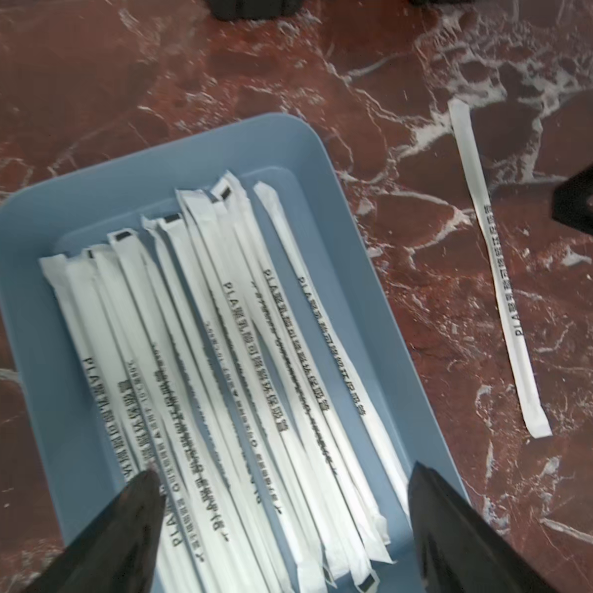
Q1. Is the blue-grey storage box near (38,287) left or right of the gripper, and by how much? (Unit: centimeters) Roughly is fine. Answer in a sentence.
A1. Seen from the wrist camera, the blue-grey storage box near (38,287) is offset from the fingertips by 14 cm left.

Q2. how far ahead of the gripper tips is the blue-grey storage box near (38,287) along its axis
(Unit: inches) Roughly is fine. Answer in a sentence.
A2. Moving straight along its axis, the tool tip reaches the level of the blue-grey storage box near (38,287) after 4 in.

